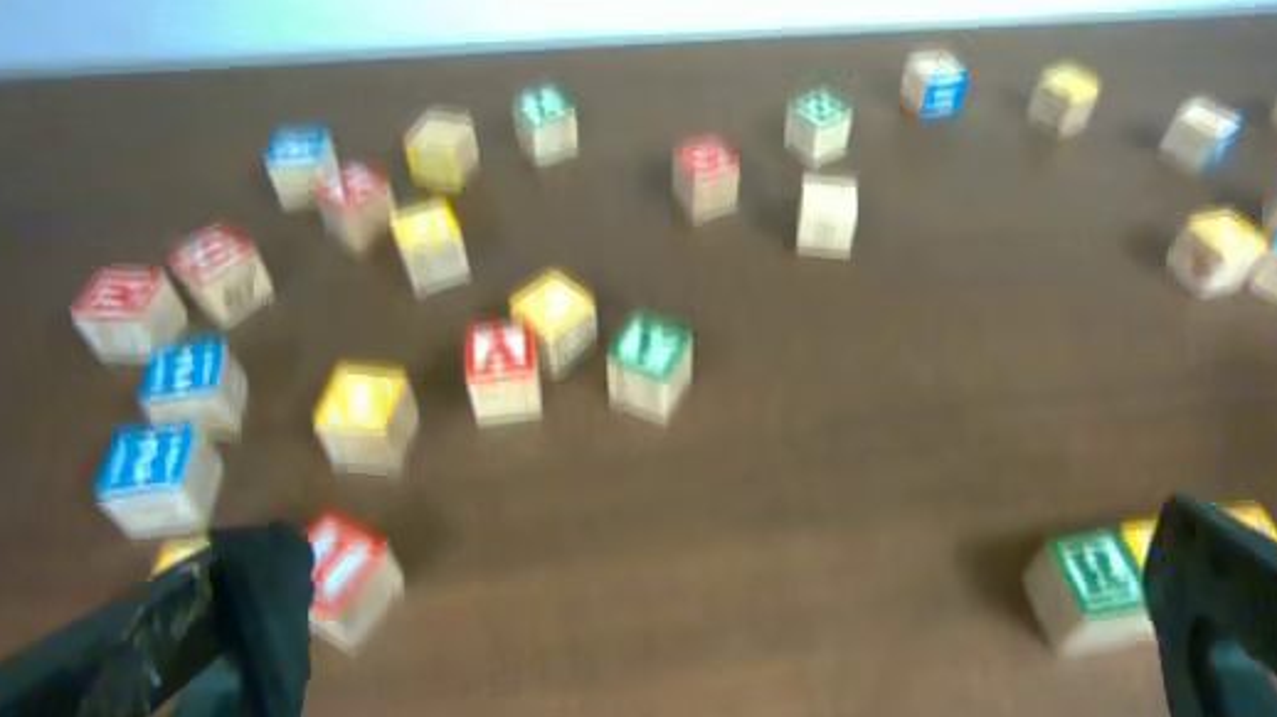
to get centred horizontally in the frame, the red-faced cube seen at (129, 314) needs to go right.
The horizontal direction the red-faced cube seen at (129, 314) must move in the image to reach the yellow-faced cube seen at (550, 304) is right.
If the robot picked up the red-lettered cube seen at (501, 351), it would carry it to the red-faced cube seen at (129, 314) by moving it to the left in the frame.
